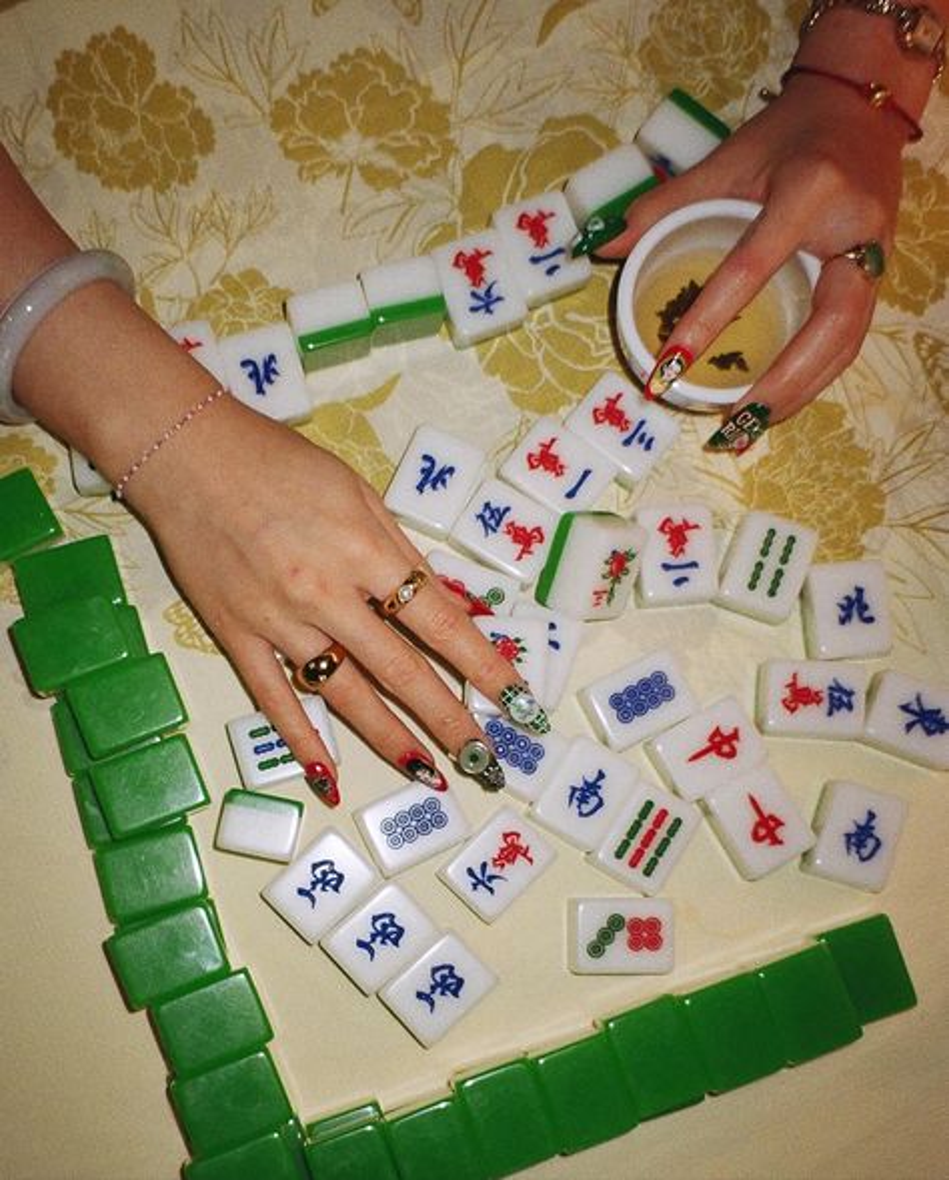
- the small white cup observed depth: 58 cm
- dist the surface at <681, 501> to the small white cup near <703, 237>: 10 cm
- true distance the white mahjong tile near <557, 467> to the green mahjong tile near <231, 1104>: 26 cm
- measured depth of the green mahjong tile near <231, 1104>: 55 cm
